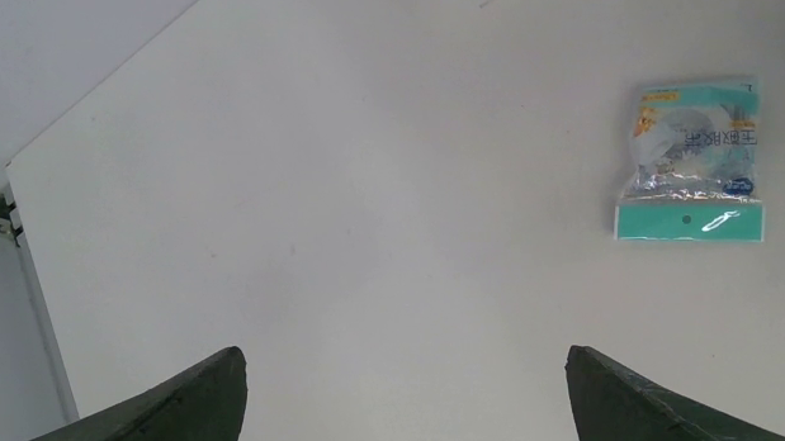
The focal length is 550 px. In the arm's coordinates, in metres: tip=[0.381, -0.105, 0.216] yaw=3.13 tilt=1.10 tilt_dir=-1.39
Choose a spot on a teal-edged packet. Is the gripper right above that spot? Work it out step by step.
Teal-edged packet: at (695, 219)
Going straight down, the gripper lands at: (523, 380)
Offset right in the picture ≈ 0.102 m
Offset up in the picture ≈ 0.088 m
Picture right, in the arm's axes = (cos(yaw), sin(yaw)) = (cos(3.13), sin(3.13)) = (-1.000, 0.012)
Picture up, in the arm's axes = (-sin(yaw), cos(yaw)) = (-0.012, -1.000)
Move = offset right × picture right + offset up × picture up = 0.102 × (-1.000, 0.012) + 0.088 × (-0.012, -1.000) = (-0.103, -0.087) m
Target = tip + move = (0.381, -0.105) + (-0.103, -0.087) = (0.278, -0.192) m
Distance to move = √((-0.103)² + (-0.087)²) = 0.135 m
Lined up (within 0.02 m)? 0.135 ≥ 0.02, so no
